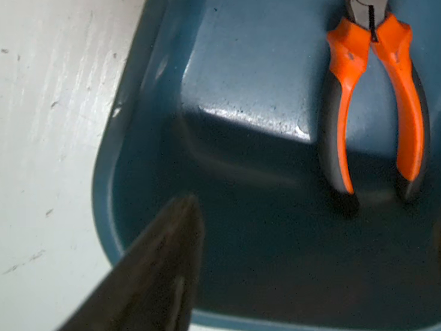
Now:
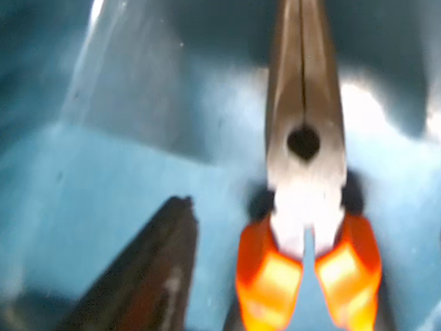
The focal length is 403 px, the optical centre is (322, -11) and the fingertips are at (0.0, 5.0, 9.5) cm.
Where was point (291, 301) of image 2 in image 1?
[366, 50]
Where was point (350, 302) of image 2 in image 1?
[397, 48]
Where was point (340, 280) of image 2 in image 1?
[390, 34]
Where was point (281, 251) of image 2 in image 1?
[356, 22]
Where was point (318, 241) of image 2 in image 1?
[376, 16]
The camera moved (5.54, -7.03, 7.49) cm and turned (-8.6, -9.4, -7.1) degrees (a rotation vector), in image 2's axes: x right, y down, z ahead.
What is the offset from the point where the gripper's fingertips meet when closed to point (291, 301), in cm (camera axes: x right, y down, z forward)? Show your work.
In image 1: (366, 50)
Lens distortion: small
Corrected for the turn = (366, 50) rotated by (8.6, 9.4, 7.1) degrees = (429, -1)
Disparity in y = -1 - 301 = -302 px
Pixels from centre = -1 - (-11) = 10 px
Depth = (focal length * move down - pixels from centre * move ahead) / disparity = (403 * (-7.03) - 10 * 7.49) / (-302) = (-2833.09 - 74.9) / (-302) = -2907.99 / (-302) = 9.6 cm
Right of the camera ≈ -0.8 cm
Down from the camera ≈ 7.0 cm
From the fingertips = (right, down, depth) - fingertips = (-0.8, 7.0, 9.6) - (0.0, 5.0, 9.5) = (-0.8, 2.0, 0.1) cm
If I closed now, would that point be between the fingertips? maybe
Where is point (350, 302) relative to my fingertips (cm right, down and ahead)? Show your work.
In image 1: (397, 48)
Lens distortion: small
Corrected for the turn = (397, 48) rotated by (8.6, 9.4, 7.1) degrees = (462, 2)
Disparity in y = 2 - 302 = -300 px
Pixels from centre = 2 - (-11) = 13 px
Depth = (focal length * move down - pixels from centre * move ahead) / disparity = (403 * (-7.03) - 13 * 7.49) / (-300) = (-2833.09 - 97.37) / (-300) = -2930.46 / (-300) = 9.8 cm
Right of the camera ≈ 0.7 cm
Down from the camera ≈ 7.1 cm
From the fingertips = (right, down, depth) - fingertips = (0.7, 7.1, 9.8) - (0.0, 5.0, 9.5) = (0.7, 2.1, 0.3) cm
If I closed now, would that point be between the fingertips? no
